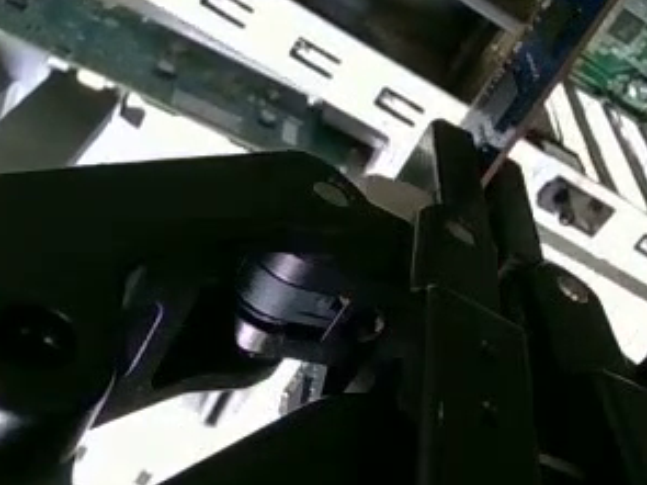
Operator: Which lies at a shorter distance from the camera: the point at (270, 255) or the point at (97, 299)? Answer in JSON.
Robot: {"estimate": "point at (97, 299)"}
Operator: At what distance from the camera does the point at (297, 418) appear (millimetres)? Answer in JSON.
Robot: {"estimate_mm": 84}
Operator: Which one is closer up, the point at (159, 475) or the point at (167, 224)? Answer in JSON.
Robot: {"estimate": "point at (167, 224)"}
